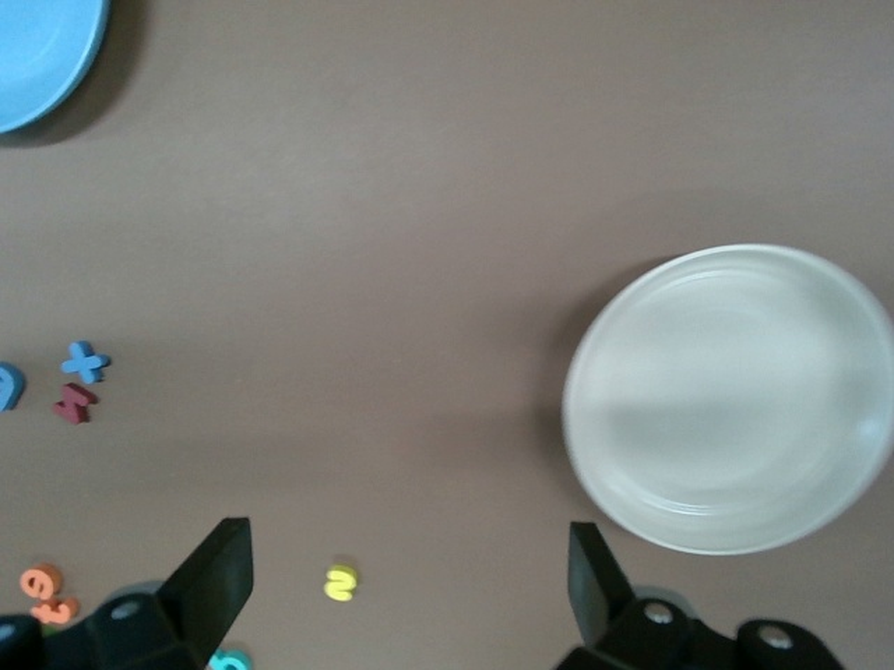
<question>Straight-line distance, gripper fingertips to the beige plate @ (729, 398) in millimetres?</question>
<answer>265</answer>
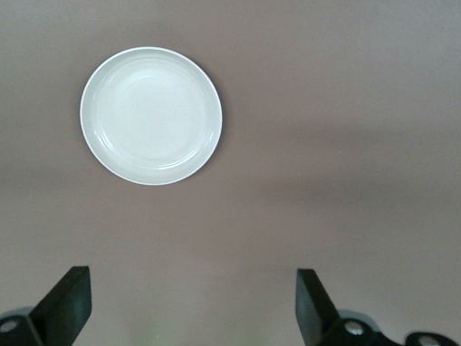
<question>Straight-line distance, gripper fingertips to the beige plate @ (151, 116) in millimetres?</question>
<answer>376</answer>
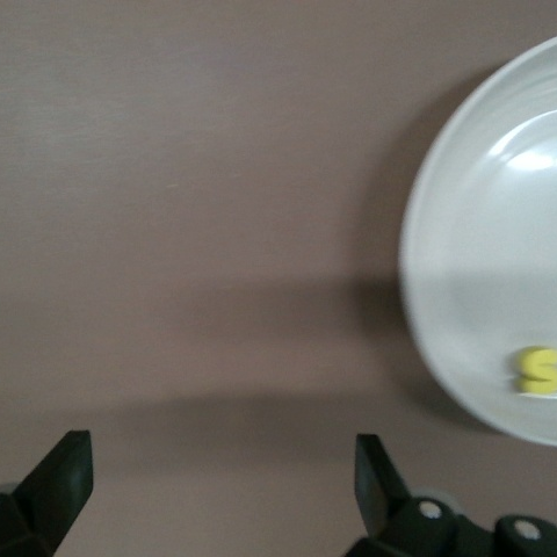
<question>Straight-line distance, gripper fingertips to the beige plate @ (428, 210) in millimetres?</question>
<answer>138</answer>
